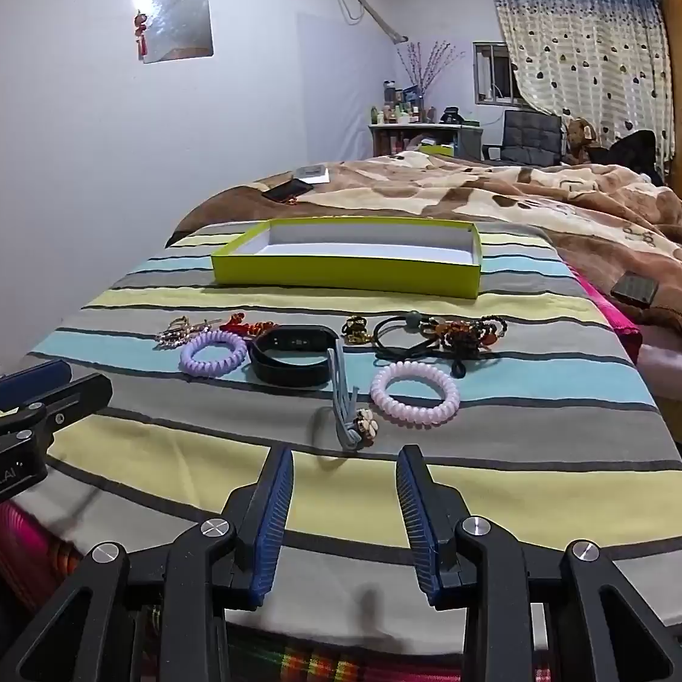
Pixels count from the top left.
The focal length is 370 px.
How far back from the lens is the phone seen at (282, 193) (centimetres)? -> The phone seen at (282, 193) has a depth from the camera of 100.0 centimetres.
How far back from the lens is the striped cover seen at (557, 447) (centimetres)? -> The striped cover seen at (557, 447) has a depth from the camera of 17.4 centimetres.
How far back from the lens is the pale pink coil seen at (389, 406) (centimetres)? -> The pale pink coil seen at (389, 406) has a depth from the camera of 20.7 centimetres.
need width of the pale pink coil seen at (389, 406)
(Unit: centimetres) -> The span of the pale pink coil seen at (389, 406) from edge to edge is 5.3 centimetres.
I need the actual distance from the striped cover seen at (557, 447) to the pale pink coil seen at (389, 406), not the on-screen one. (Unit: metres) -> The distance from the striped cover seen at (557, 447) to the pale pink coil seen at (389, 406) is 0.098 metres.
